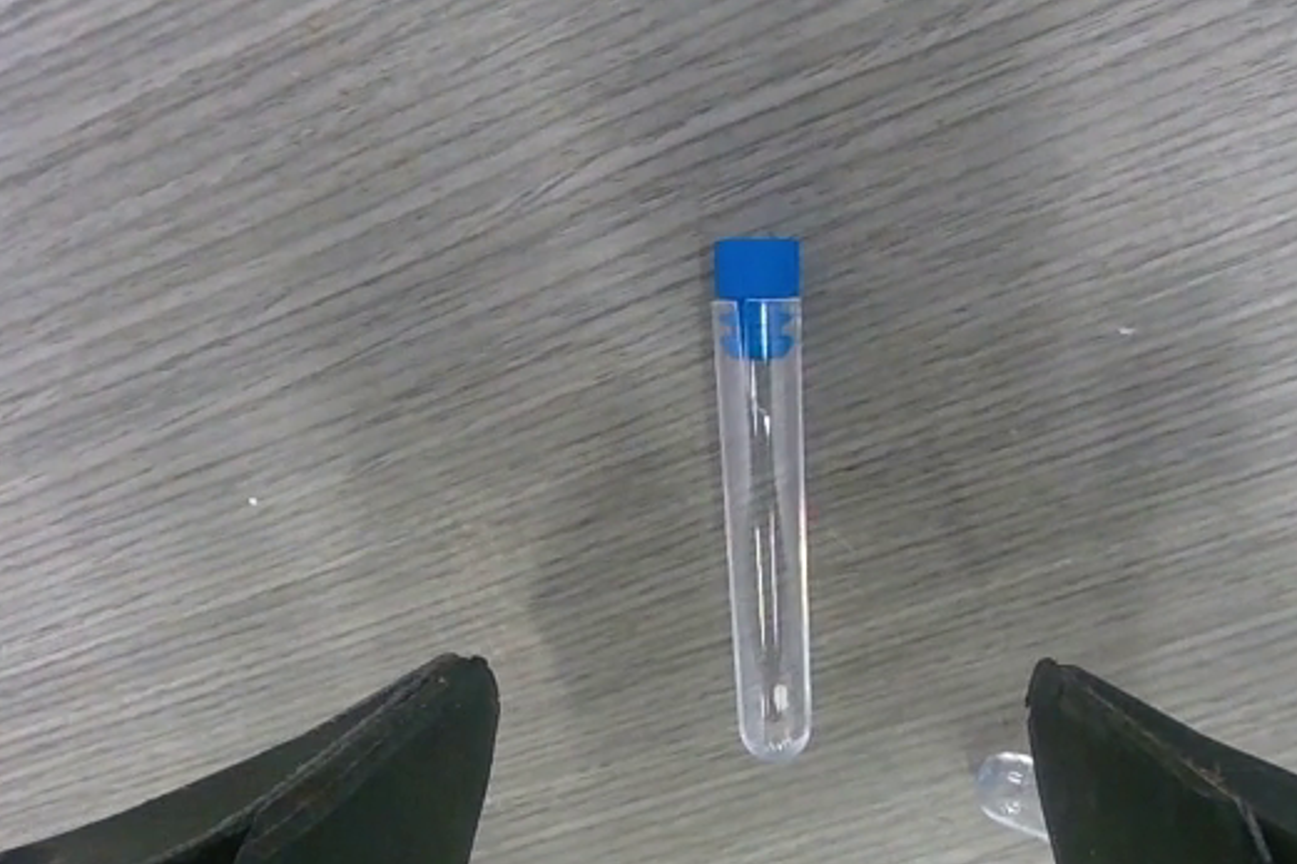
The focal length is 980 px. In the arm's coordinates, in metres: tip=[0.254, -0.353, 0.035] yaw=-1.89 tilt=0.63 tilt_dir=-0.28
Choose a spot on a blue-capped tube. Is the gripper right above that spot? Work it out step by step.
Blue-capped tube: at (755, 267)
Going straight down, the gripper lands at: (763, 648)
Gap right in the picture ≈ -0.001 m
Gap up in the picture ≈ 0.062 m
Picture right, in the arm's axes = (cos(yaw), sin(yaw)) = (cos(-1.89), sin(-1.89)) = (-0.314, -0.949)
Picture up, in the arm's axes = (-sin(yaw), cos(yaw)) = (0.949, -0.314)
Move = gap right × picture right + gap up × picture up = -0.001 × (-0.314, -0.949) + 0.062 × (0.949, -0.314) = (0.059, -0.019) m
New position = tip + move = (0.254, -0.353) + (0.059, -0.019) = (0.313, -0.372) m
Length of the move = √(0.059² + (-0.019)²) = 0.062 m
Lined up (within 0.02 m)? 0.062 ≥ 0.02, so no
